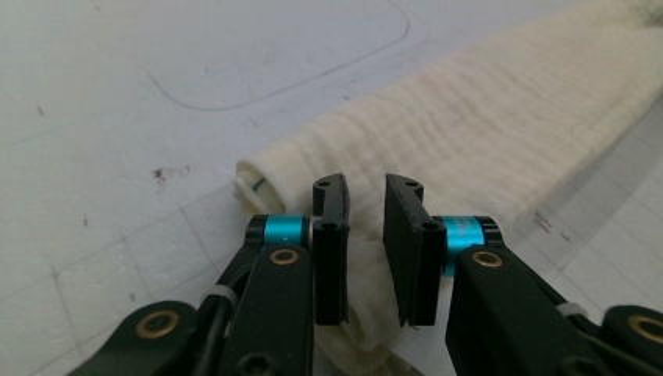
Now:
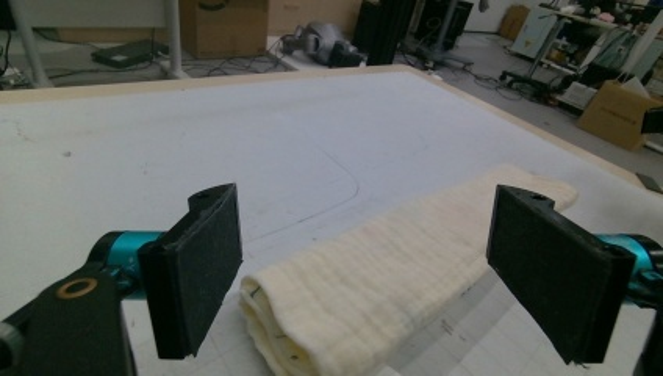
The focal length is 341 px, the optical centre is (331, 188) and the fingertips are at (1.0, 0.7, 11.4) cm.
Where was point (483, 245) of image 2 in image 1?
[614, 94]
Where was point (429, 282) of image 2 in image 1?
[523, 160]
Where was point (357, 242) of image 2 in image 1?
[412, 99]
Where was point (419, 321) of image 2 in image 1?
[512, 220]
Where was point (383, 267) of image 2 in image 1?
[451, 143]
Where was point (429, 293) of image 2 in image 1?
[525, 177]
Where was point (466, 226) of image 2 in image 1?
[582, 69]
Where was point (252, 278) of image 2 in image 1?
[253, 162]
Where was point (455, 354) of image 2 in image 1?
[556, 261]
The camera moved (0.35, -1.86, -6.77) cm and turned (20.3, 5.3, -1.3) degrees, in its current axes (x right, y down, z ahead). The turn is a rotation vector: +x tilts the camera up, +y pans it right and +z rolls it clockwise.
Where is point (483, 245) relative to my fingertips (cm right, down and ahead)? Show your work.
Match in image 1: (614, 94)
Lens distortion: small
Without the rotation = (614, 94) rotated by (-20.3, -5.3, 1.3) degrees = (558, 225)
Parallax in x = 558 - 483 = 75 px
Pixels from centre = 558 - 331 = 227 px
Depth = (focal length * move right - pixels from centre * move ahead) / parallax = (341 * 0.35 - 227 * (-6.77)) / 75 = (119.35 - (-1536.79)) / 75 = 1656.14 / 75 = 22.1 cm
Right of the camera = (x - centre x) * depth / focal length = (483 - 331) * 22.1 / 341 = 9.9 cm
Down from the camera = (y - centre y) * depth / focal length = (245 - 188) * 22.1 / 341 = 3.7 cm
From the fingertips = (right, down, depth) - fingertips = (9.9, 3.7, 22.1) - (1.0, 0.7, 11.4) = (8.9, 3.0, 10.7) cm
Between the fingers? no
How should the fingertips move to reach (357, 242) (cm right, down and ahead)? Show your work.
Match in image 1: (412, 99)
Lens distortion: small
Without the rotation = (412, 99) rotated by (-20.3, -5.3, 1.3) degrees = (378, 224)
Parallax in x = 378 - 357 = 21 px
Pixels from centre = 378 - 331 = 47 px
Depth = (focal length * move right - pixels from centre * move ahead) / parallax = (341 * 0.35 - 47 * (-6.77)) / 21 = (119.35 - (-318.19)) / 21 = 437.54 / 21 = 20.8 cm
Right of the camera = (x - centre x) * depth / focal length = (357 - 331) * 20.8 / 341 = 1.6 cm
Down from the camera = (y - centre y) * depth / focal length = (242 - 188) * 20.8 / 341 = 3.3 cm
From the fingertips = (right, down, depth) - fingertips = (1.6, 3.3, 20.8) - (1.0, 0.7, 11.4) = (0.6, 2.6, 9.4) cm
Between the fingers? no
